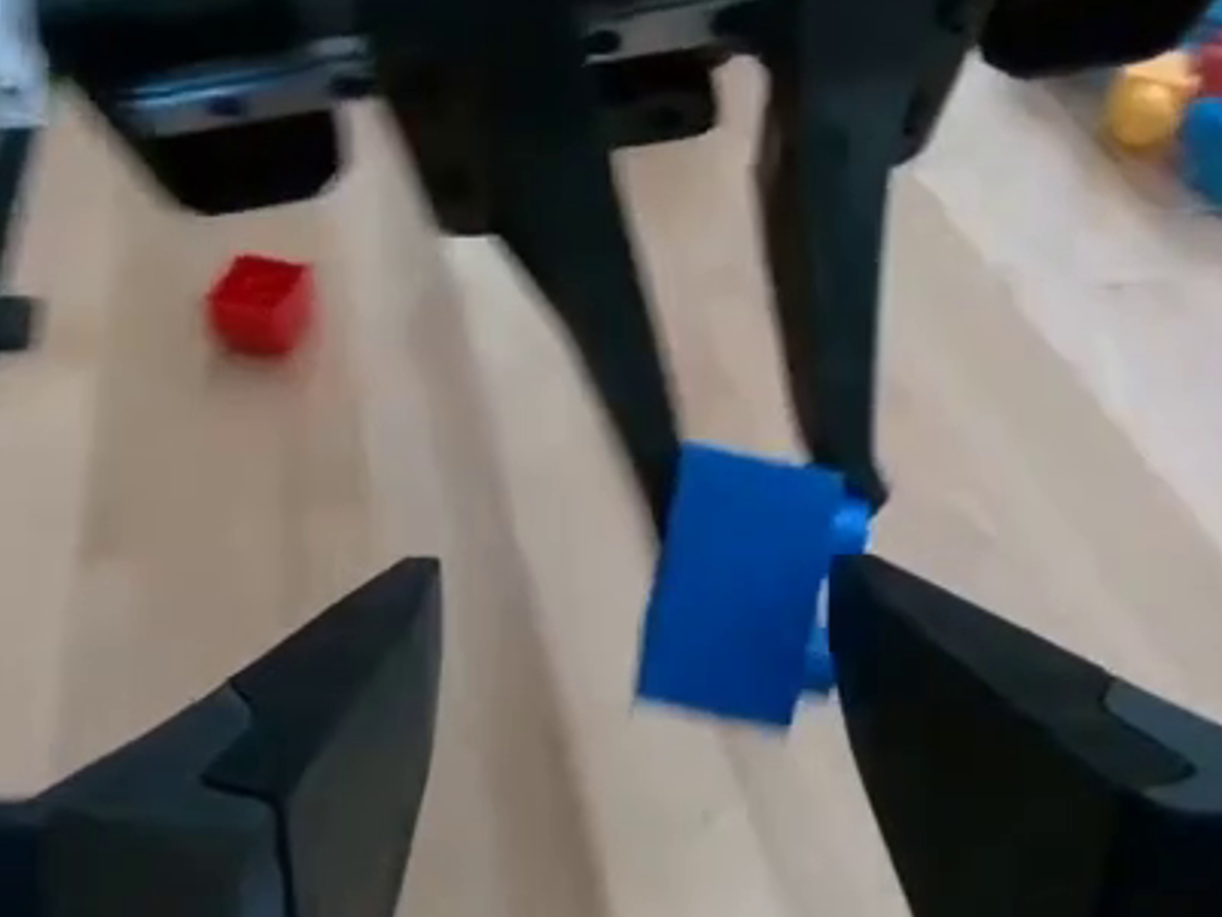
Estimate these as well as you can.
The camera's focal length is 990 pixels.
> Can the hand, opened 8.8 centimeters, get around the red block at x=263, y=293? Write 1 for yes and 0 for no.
1
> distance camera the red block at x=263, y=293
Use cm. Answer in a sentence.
The camera is separated from the red block at x=263, y=293 by 37.4 centimeters.
